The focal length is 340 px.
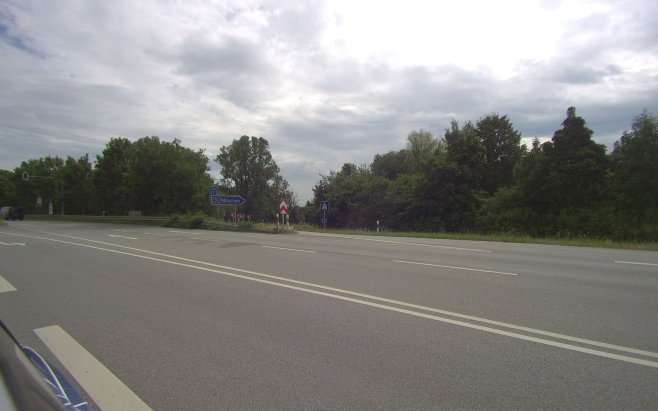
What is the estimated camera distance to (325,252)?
37.4 feet

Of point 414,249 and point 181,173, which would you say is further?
point 181,173

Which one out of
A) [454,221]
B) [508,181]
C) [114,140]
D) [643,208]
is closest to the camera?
[643,208]

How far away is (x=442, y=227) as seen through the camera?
27518 millimetres

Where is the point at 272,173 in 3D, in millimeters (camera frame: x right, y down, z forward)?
(-10366, -6049, 69458)

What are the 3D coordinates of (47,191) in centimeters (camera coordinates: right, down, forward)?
(-4223, -183, 5229)

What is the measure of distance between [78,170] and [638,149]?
58602mm

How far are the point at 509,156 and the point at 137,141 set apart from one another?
34.3 meters

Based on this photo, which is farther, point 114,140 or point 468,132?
point 114,140

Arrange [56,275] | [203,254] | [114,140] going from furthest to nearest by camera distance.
[114,140] > [203,254] > [56,275]

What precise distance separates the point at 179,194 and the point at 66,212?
31136 mm

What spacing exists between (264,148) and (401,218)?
150 feet

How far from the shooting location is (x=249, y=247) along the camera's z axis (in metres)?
13.2

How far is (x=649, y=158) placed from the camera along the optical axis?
19.7 metres

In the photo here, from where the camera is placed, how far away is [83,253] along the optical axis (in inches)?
455

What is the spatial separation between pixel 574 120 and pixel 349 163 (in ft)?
133

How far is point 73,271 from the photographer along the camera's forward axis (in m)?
8.19

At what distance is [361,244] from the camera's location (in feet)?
45.5

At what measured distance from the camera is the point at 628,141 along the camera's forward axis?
69.7 ft

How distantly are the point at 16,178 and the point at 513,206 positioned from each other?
72449 mm

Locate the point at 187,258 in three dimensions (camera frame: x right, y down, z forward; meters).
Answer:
(-4.06, 1.58, 10.22)

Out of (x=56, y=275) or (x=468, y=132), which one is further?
(x=468, y=132)

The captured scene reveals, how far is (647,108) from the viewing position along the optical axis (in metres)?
20.8
